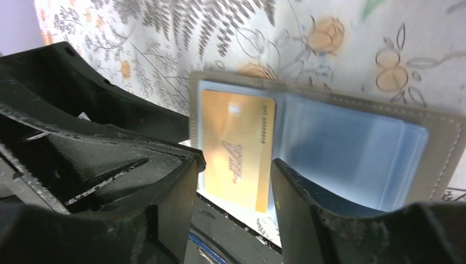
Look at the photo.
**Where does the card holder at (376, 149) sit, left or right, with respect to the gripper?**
Right.

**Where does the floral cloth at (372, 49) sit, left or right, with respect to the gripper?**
Right.

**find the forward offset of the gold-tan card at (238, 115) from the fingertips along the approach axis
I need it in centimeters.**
3 cm.

